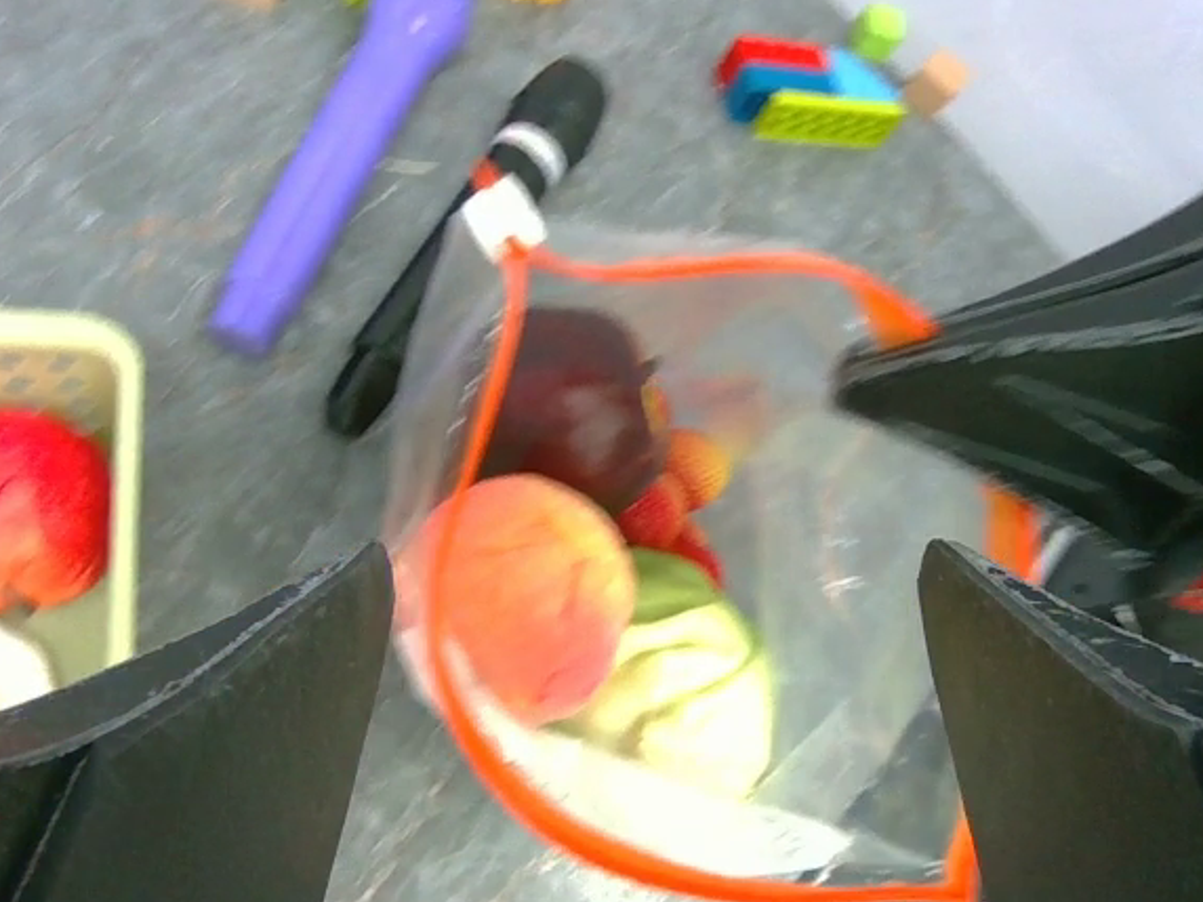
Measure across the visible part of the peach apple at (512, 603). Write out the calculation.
Real size ~ 5.1 cm
Endpoints: (465, 662), (592, 504)
Size in the image = sqrt((592 - 465)**2 + (662 - 504)**2) = 203 px
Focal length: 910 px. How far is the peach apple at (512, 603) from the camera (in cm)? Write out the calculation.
Distance from the camera = focal length * real size / size in the image = 910 * 5.1 / 203 = 22.9 cm
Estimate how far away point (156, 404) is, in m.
0.37
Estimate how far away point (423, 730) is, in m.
0.36
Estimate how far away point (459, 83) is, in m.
0.48
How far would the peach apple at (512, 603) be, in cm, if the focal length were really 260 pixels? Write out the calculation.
Distance from the camera = focal length * real size / size in the image = 260 * 5.1 / 203 = 6.5 cm
